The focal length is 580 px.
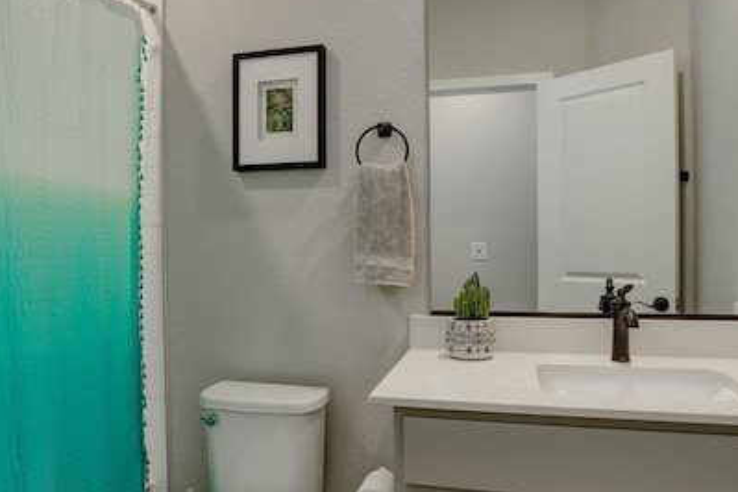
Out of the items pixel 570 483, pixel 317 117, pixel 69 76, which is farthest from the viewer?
pixel 317 117

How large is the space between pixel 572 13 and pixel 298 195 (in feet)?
3.18

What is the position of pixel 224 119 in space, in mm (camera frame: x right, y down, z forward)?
(-488, -426, 1957)

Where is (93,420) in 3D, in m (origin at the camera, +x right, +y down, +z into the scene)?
(-0.79, 0.50, 1.64)

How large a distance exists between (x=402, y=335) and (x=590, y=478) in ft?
2.44

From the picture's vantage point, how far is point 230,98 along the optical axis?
6.42 ft

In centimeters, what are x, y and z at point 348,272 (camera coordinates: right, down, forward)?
(-7, 9, 185)

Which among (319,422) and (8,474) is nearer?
(8,474)

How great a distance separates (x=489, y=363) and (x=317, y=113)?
92 cm

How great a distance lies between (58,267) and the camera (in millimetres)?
1487

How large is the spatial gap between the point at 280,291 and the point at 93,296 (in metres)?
0.56

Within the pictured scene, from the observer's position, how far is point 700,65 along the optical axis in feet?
5.33

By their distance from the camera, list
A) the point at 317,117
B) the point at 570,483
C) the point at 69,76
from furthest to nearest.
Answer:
1. the point at 317,117
2. the point at 69,76
3. the point at 570,483

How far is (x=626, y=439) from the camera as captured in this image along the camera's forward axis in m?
1.17

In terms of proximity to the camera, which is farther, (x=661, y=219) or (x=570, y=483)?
(x=661, y=219)

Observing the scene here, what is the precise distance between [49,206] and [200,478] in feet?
3.51

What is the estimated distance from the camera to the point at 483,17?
1.76 m

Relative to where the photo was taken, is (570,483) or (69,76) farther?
(69,76)

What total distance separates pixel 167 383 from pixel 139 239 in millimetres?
509

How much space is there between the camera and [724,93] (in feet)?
5.31

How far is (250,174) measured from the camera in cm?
193

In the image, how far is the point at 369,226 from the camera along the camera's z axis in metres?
1.74

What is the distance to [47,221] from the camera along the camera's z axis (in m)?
1.45
